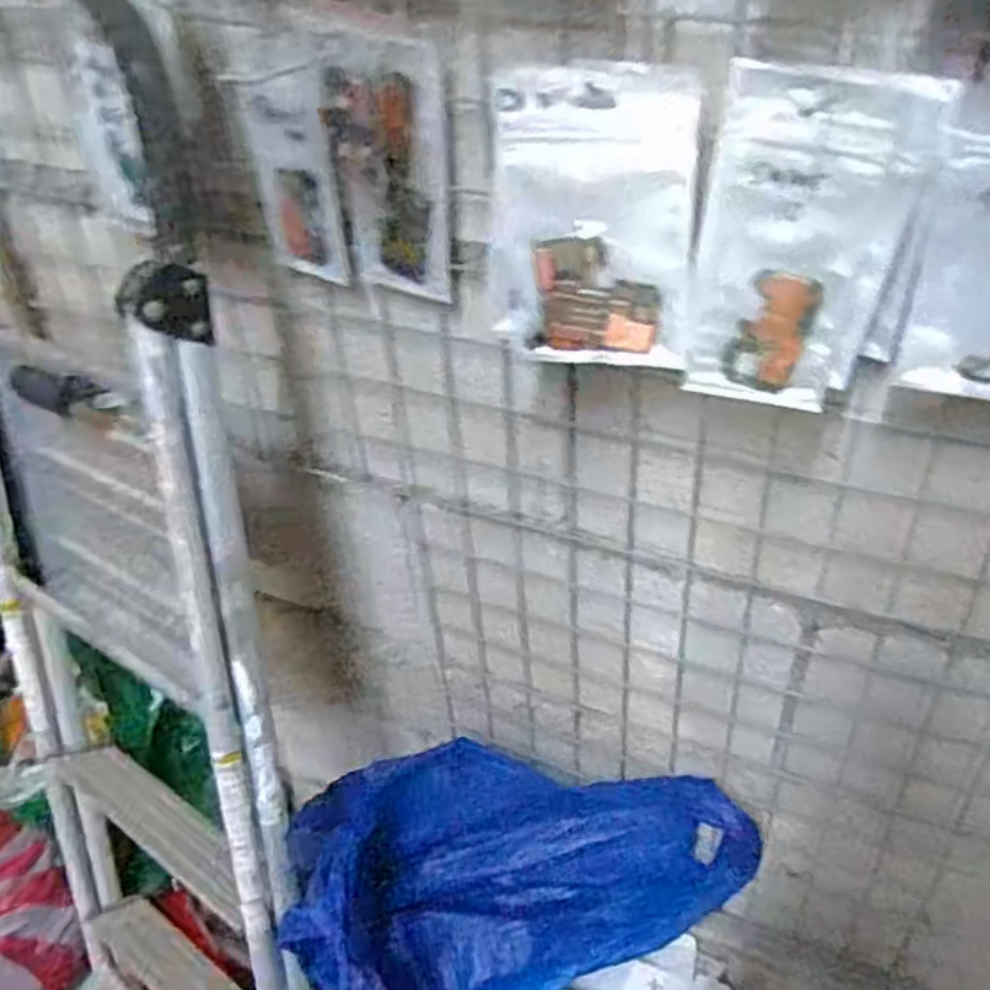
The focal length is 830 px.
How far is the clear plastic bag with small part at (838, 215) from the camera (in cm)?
45.3
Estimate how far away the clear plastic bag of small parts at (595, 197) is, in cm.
46.3
